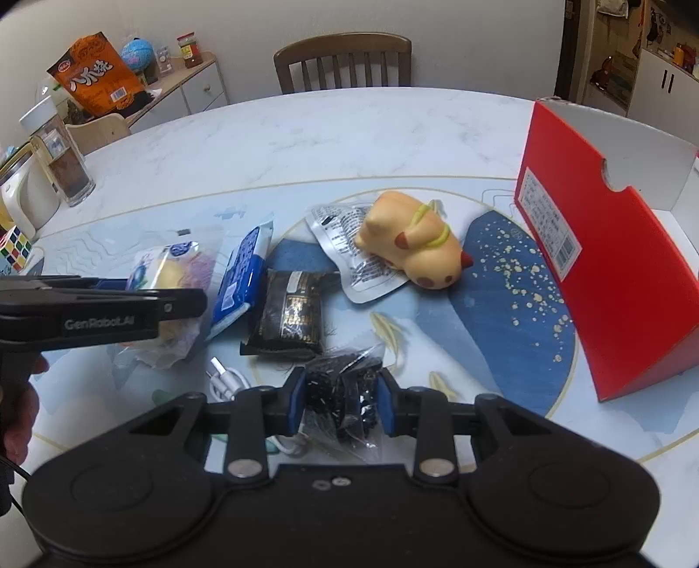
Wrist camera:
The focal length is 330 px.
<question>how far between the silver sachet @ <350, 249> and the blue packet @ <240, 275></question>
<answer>Approx. 80 mm.</answer>
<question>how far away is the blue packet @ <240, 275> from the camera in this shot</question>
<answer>Approx. 210 mm.</answer>
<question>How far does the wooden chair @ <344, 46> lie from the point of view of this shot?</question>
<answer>Approx. 815 mm.</answer>
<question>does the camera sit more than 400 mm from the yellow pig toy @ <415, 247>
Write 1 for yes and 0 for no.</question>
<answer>0</answer>
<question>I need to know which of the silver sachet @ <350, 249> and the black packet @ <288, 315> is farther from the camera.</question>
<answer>The silver sachet.</answer>
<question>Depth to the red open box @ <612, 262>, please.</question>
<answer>Approx. 144 mm.</answer>
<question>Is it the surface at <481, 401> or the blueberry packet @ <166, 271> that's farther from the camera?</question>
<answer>The blueberry packet @ <166, 271>.</answer>
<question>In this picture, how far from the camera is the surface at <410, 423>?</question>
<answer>Approx. 93 mm.</answer>
